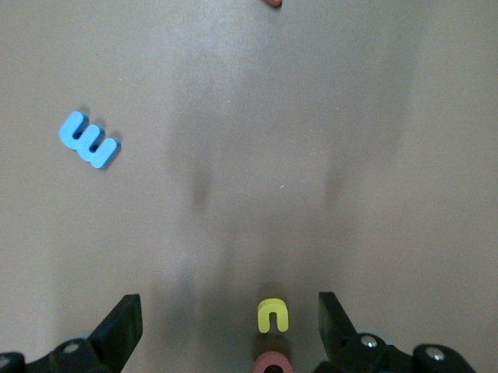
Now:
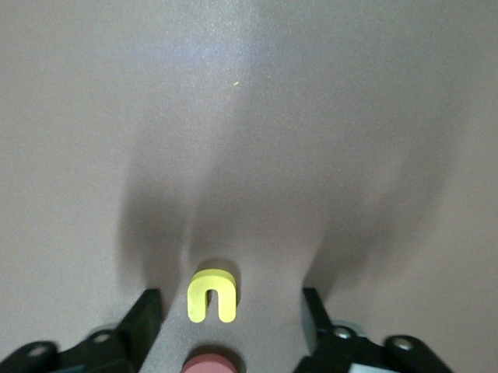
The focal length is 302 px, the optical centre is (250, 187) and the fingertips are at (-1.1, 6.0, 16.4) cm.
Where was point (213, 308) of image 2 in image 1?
[274, 324]
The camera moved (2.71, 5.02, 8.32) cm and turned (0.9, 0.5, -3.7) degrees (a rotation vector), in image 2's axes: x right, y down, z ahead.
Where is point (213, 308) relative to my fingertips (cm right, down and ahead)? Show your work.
In image 1: (274, 324)
Lens distortion: small
Without the rotation = (274, 324) rotated by (-0.9, -0.5, 3.7) degrees = (262, 331)
Disparity in x = 262 − 213 = 49 px
Pixels from centre = 262 − 250 = 12 px
Depth = (focal length × move right − pixels from centre × move ahead) ÷ disparity = (302 × 2.71 − 12 × 8.32) ÷ 49 = (818.42 − 99.84) ÷ 49 = 718.58 ÷ 49 = 14.7 cm
Right of the camera = (x − centre x) × depth ÷ focal length = (213 − 250) × 14.7 ÷ 302 = -1.8 cm
Down from the camera = (y − centre y) × depth ÷ focal length = (308 − 187) × 14.7 ÷ 302 = 5.9 cm
From the fingertips = (right, down, depth) − fingertips = (-1.8, 5.9, 14.7) − (-1.1, 6.0, 16.4) = (-0.7, -0.1, -1.7) cm
Between the fingers? yes
